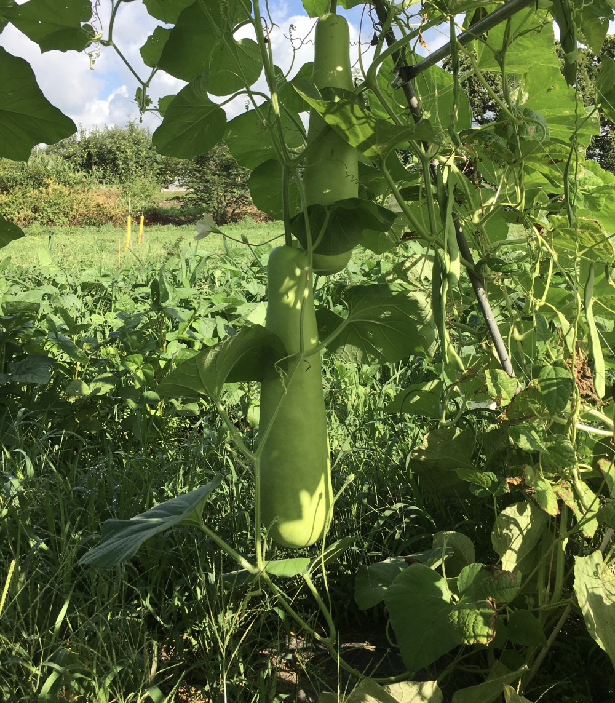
The large green gourd at (295,413) appears at a camera distance of 4 feet.
The Euclidean distance from the large green gourd at (295,413) to point (34,492) measures 3 feet.
Behind the broad green leaf at (147,526), at a greater camera distance, sits point (411,534), by 2 feet.
From where the picture was taken, point (503,387) is about 5 feet away.
